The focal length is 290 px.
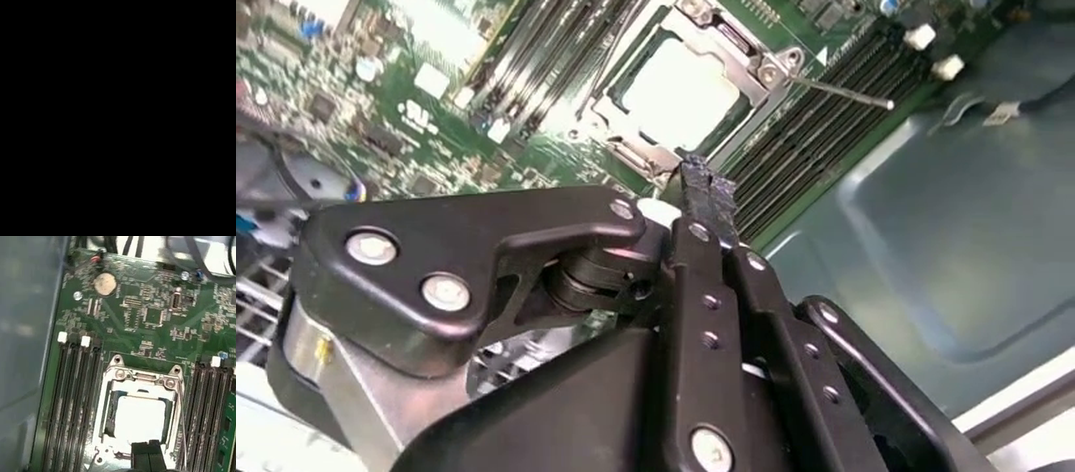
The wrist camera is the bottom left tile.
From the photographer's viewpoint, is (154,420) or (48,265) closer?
(48,265)

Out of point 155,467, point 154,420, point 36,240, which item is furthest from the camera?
point 154,420

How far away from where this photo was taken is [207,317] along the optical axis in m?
0.259

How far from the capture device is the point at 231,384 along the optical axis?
0.249 meters

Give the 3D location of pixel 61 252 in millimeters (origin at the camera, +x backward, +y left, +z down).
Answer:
(-246, 49, -89)

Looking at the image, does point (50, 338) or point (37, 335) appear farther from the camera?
point (50, 338)

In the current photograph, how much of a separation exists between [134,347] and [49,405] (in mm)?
95

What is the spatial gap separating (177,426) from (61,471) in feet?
0.373

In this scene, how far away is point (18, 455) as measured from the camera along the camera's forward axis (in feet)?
0.819

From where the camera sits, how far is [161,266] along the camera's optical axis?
25.9 centimetres

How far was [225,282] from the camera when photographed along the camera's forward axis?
0.808 ft

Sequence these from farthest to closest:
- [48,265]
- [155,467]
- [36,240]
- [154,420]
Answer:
[154,420], [48,265], [36,240], [155,467]

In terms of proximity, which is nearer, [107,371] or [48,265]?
[48,265]

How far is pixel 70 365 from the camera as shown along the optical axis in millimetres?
261

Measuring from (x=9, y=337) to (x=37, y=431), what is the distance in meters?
0.120

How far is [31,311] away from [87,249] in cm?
9.2

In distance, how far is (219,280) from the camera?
243mm

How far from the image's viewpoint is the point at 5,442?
211mm

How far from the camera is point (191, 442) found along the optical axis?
26.1 cm

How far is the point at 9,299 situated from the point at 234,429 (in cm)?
19.6

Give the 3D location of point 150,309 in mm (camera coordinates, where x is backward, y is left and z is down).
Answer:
(-261, -31, -41)

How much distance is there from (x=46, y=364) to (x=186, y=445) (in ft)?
0.485

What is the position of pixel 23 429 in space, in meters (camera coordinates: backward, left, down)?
(-0.243, 0.079, 0.063)
